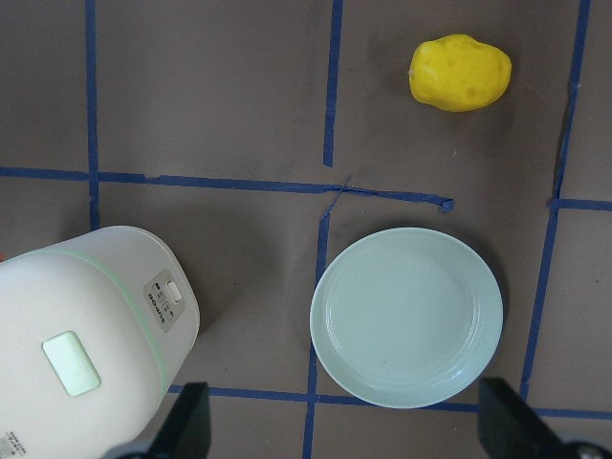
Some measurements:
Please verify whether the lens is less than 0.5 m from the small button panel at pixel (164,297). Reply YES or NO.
YES.
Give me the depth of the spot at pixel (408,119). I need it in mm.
~444 mm.
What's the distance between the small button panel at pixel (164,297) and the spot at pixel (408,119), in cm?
~28.8 cm.
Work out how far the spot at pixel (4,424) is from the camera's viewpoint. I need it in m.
~0.310 m.
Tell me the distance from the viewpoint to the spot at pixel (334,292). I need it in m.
~0.464 m.
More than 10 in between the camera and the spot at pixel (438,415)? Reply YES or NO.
YES.
